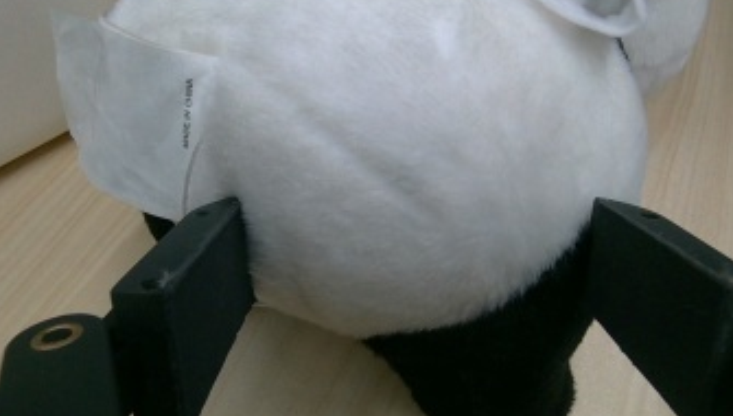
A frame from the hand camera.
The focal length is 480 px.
the sewn-in label depth (millimeters): 97
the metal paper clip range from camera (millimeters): no metal paper clip in this image
